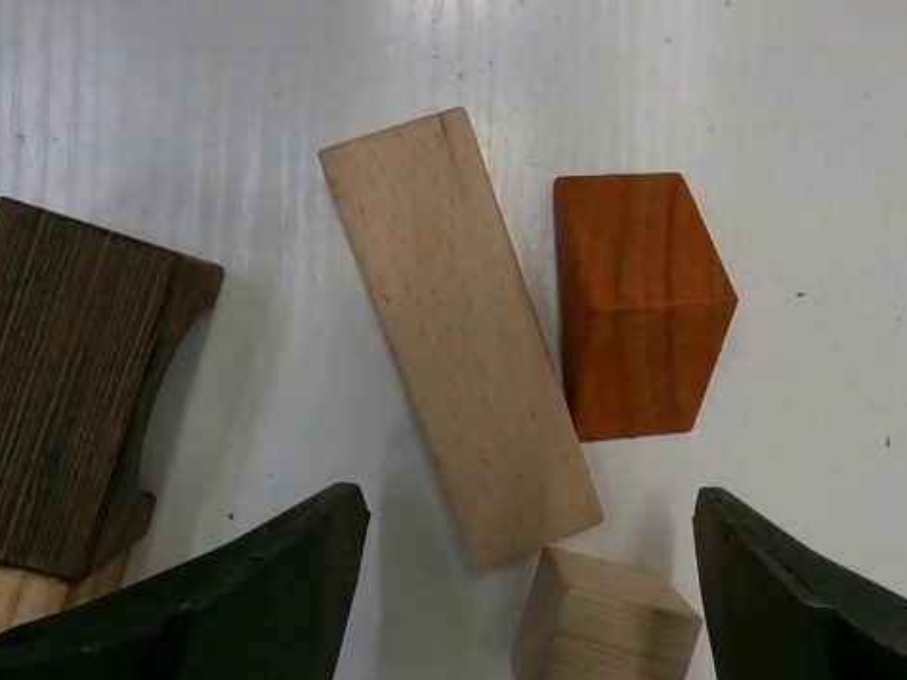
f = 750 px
Q: From the camera's view, which side of the dark brown block at column 83, row 308 should I push, right or left, to slide it toward the tan block at column 608, row 637?
(A) left (B) right
A: A
Q: Which direction of camera yaw, right or left, would take the tan block at column 608, row 637 farther from the middle of the image?
(A) right (B) left
A: B
Q: If the dark brown block at column 83, row 308 and the orange block at column 646, row 293 exchange spots in this image, where does the dark brown block at column 83, row 308 sit relative to the orange block at column 646, row 293, right or left?
(A) right (B) left
A: A
